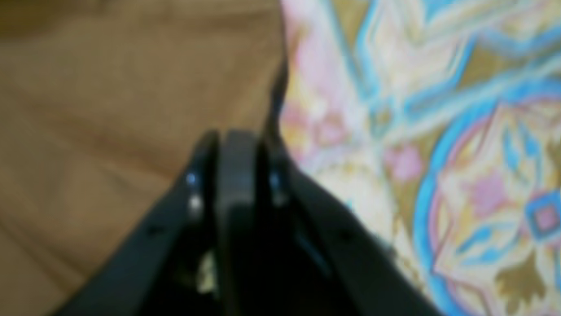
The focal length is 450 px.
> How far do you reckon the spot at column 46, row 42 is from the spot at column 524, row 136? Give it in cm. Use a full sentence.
From the spot at column 46, row 42 to the spot at column 524, row 136 it is 15.0 centimeters.
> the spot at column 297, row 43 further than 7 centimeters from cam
Yes.
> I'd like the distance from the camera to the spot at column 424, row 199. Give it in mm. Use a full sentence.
The z-distance from the camera to the spot at column 424, row 199 is 145 millimeters.
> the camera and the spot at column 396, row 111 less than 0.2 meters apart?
Yes.
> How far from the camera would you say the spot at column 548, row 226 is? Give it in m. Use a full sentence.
Seen from the camera, the spot at column 548, row 226 lies at a depth of 0.151 meters.
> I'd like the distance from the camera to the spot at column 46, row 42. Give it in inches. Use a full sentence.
The distance from the camera to the spot at column 46, row 42 is 4.9 inches.
